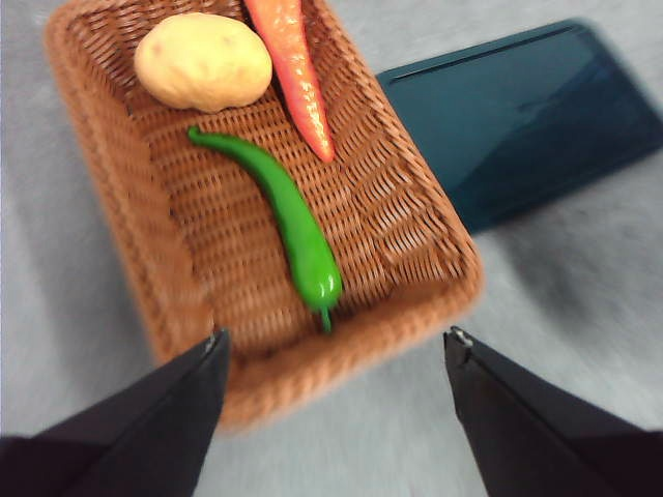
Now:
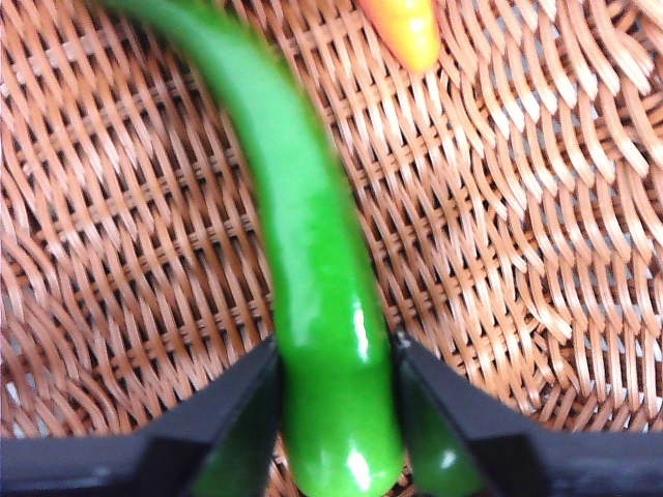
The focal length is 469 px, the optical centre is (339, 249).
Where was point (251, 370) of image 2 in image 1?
on the gripper
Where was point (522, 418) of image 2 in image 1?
on the gripper
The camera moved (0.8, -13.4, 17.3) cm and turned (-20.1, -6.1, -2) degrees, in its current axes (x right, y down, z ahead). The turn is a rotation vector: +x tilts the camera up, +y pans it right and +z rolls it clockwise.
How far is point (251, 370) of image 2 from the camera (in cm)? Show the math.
Same point in image 1: it moves with the camera, so can't triangulate
Depth ≈ 10.3 cm
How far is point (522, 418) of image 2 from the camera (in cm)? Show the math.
Same point in image 1: it moves with the camera, so can't triangulate
Depth ≈ 8.4 cm
